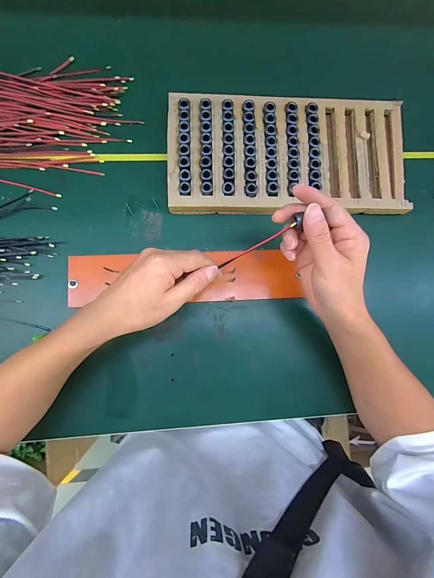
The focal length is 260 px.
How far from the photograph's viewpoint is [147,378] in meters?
0.37

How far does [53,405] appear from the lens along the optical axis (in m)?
0.33

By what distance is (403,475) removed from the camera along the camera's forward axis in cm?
27.9

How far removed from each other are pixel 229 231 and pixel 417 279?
1.022 feet

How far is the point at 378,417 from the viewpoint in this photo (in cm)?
33.6

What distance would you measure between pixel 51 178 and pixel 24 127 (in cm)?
8.3

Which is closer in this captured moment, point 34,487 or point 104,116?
point 34,487

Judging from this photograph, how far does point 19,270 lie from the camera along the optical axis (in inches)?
14.43

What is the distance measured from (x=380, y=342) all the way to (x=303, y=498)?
182 mm

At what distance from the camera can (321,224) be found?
27.0 centimetres

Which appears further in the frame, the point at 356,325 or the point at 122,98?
the point at 122,98

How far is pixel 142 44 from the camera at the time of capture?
419 mm

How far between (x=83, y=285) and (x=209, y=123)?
0.29 m

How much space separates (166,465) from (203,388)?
4.45 inches

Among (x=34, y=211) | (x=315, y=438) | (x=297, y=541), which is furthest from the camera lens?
(x=315, y=438)

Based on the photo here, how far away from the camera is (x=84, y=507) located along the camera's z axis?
23.3cm

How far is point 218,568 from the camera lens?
0.18m

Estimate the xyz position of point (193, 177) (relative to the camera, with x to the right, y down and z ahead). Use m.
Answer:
(-0.034, -0.158, 0.374)

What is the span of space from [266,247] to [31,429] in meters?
0.38

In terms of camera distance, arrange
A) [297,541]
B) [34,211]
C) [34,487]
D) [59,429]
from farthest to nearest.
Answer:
[34,211]
[59,429]
[34,487]
[297,541]

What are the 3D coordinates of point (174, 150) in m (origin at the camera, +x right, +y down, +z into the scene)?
(-0.060, -0.198, 0.378)

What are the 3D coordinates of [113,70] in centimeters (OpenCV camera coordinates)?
(-15.9, -33.6, 40.7)

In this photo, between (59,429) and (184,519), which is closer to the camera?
(184,519)
